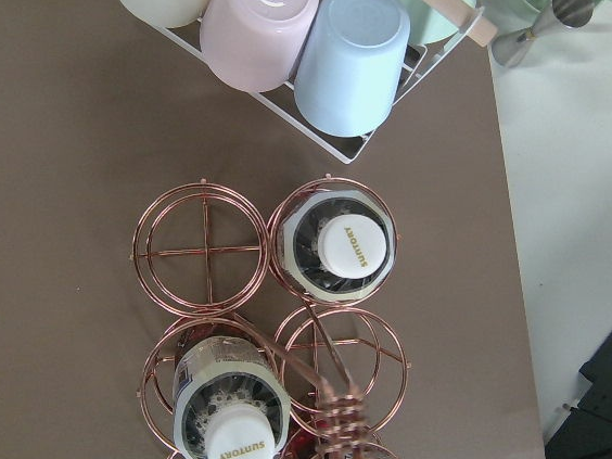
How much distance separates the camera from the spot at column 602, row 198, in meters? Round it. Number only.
0.60
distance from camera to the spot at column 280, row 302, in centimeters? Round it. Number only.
44
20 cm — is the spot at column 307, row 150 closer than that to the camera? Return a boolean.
false
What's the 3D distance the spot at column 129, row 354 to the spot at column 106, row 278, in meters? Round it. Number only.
0.07
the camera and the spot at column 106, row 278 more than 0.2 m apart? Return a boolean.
true
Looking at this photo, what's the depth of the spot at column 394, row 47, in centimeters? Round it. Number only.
30
